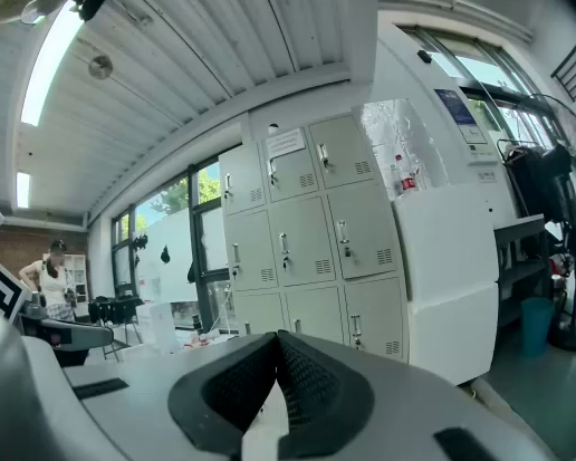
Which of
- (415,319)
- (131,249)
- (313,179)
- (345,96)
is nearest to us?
(415,319)

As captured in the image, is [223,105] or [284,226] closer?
[284,226]

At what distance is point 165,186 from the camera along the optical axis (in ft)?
7.204

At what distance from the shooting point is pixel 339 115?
885 millimetres

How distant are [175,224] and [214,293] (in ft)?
3.547

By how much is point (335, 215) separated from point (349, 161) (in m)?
0.304

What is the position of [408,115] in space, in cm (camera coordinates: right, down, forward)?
(75.0, -73.4, 84.9)

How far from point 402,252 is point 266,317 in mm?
769

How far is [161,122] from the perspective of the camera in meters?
1.552

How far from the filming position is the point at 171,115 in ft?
5.012

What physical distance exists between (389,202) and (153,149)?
2763 mm

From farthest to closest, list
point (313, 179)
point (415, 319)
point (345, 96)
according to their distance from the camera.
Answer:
point (345, 96) → point (313, 179) → point (415, 319)

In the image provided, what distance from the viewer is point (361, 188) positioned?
2.631ft

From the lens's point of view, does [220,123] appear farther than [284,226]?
Yes

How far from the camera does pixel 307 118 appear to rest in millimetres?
1452

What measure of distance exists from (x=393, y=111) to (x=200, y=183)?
2.131m

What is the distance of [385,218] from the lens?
0.752m

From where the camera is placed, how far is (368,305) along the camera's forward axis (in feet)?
2.335

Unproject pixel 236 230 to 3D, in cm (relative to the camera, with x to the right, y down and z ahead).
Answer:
(-29.8, -0.2, 94.5)

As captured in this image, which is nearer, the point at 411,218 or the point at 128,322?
the point at 411,218

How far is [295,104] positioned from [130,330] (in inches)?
154.07

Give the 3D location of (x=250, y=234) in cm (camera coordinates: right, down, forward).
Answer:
(-20.6, 2.3, 91.7)

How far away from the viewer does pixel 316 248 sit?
817 mm
